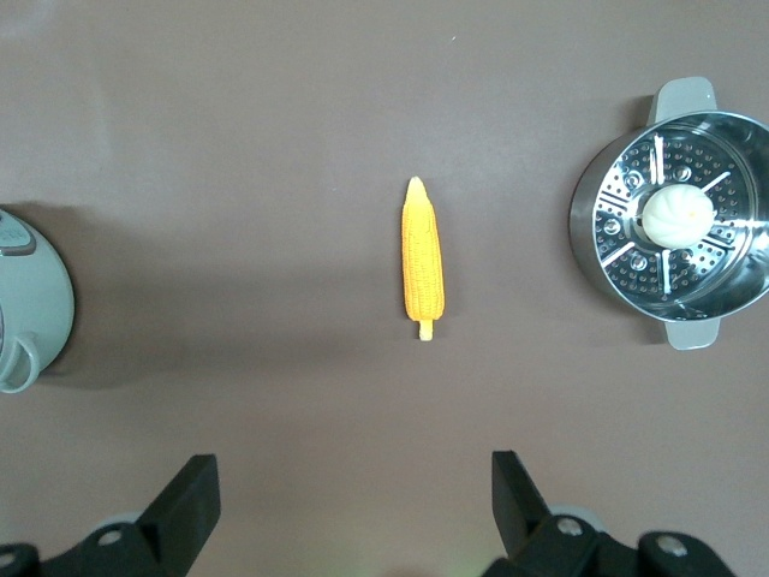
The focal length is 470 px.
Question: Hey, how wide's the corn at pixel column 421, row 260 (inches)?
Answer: 1.9 in

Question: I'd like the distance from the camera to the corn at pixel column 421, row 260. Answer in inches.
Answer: 22.7 in

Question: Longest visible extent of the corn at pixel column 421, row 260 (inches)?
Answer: 8.3 in

